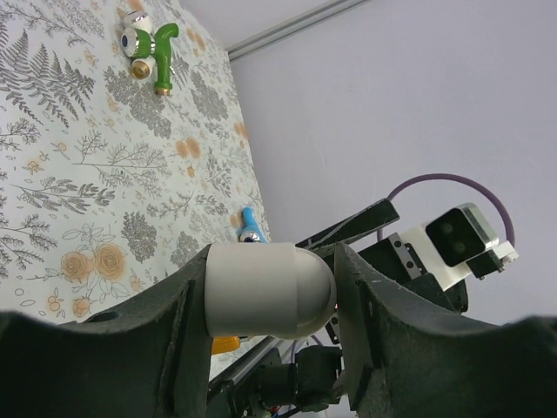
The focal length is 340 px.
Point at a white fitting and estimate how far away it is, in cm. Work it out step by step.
Pixel: (265, 289)
Edge pixels: (270, 243), (270, 334)
Size in pixels = 334 - 243 = 91 px
True size ≈ 3.2 cm
Depth = focal length * true size / size in pixels = 340 * 3.2 / 91 = 12.0 cm
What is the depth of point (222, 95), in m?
0.78
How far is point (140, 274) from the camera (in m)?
0.40
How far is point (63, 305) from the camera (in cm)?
30.1
